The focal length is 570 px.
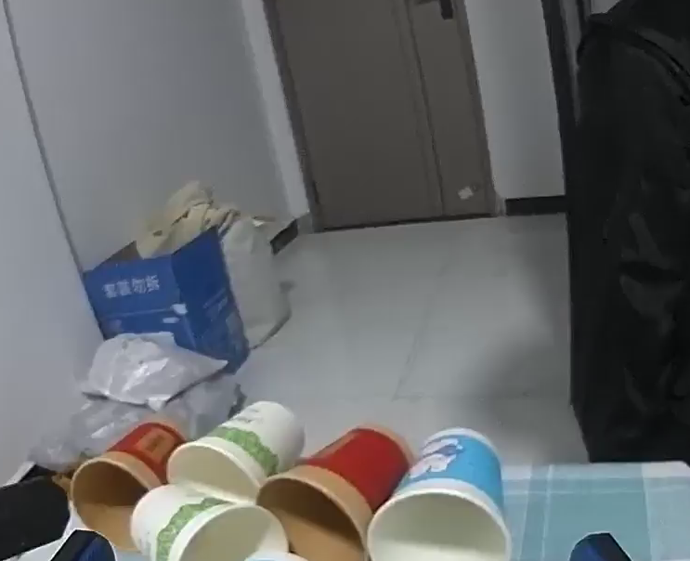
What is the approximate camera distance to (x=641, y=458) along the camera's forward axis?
1.297ft

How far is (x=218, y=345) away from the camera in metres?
1.398

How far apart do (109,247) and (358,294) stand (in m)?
0.796

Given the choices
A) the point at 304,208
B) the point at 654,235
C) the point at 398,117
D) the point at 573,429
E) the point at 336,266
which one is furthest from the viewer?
the point at 304,208

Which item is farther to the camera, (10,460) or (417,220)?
(417,220)

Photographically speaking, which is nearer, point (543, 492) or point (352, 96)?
point (543, 492)

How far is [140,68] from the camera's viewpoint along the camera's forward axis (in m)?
1.641

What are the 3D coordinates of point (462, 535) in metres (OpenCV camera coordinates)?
(0.060, 0.125, 0.261)

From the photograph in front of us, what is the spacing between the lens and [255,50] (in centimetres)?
240.1

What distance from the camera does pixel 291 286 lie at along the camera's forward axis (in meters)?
2.039

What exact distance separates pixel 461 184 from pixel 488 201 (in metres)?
0.136

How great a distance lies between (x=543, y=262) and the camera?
6.010 feet

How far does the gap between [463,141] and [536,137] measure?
308 mm

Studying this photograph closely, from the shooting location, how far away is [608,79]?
0.391 m

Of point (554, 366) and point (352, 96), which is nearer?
point (554, 366)

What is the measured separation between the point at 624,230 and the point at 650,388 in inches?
4.81

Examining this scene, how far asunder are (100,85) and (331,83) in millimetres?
1198

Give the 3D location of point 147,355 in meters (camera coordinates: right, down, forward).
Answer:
(-0.446, 0.159, 1.229)

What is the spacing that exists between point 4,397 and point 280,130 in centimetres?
179.4

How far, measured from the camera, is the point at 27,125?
1.183 metres

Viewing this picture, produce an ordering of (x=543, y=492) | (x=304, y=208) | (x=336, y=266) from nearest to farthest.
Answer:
1. (x=543, y=492)
2. (x=336, y=266)
3. (x=304, y=208)

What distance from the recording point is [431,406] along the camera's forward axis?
117.3 centimetres

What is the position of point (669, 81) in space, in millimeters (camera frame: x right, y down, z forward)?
(205, -137, 312)
